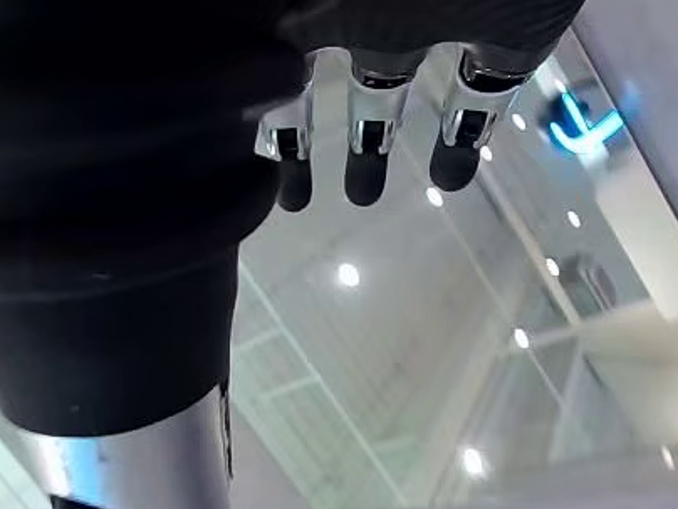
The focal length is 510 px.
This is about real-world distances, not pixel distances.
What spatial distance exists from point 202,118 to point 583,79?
0.434 m

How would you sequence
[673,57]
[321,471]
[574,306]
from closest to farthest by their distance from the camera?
[673,57] < [574,306] < [321,471]

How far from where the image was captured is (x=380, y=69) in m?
0.128

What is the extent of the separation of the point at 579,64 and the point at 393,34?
0.406 metres

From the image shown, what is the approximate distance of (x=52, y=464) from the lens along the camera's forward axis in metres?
0.060

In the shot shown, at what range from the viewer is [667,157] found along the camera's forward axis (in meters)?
0.411

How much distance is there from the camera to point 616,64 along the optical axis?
40.4 centimetres

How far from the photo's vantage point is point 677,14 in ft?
1.245

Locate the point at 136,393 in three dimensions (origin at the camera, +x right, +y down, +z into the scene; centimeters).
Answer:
(-2.5, 1.7, 5.9)

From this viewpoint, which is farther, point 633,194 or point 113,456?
point 633,194

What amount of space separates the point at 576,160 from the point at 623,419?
25.5cm

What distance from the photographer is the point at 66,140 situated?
0.043m

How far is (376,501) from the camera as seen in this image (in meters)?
0.730

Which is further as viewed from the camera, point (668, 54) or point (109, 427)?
point (668, 54)

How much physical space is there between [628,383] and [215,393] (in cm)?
51.5

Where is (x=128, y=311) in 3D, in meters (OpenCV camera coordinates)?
(-0.024, 0.006, 0.055)

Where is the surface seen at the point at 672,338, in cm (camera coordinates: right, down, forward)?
(28.2, 7.3, 45.3)

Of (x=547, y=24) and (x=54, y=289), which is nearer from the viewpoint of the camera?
(x=54, y=289)

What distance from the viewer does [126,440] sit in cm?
6.0

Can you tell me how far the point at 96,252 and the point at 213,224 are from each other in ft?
0.042

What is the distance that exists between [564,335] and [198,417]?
1.620 feet

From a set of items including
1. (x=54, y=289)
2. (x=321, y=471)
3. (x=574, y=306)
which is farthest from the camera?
(x=321, y=471)

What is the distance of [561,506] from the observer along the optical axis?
573 millimetres
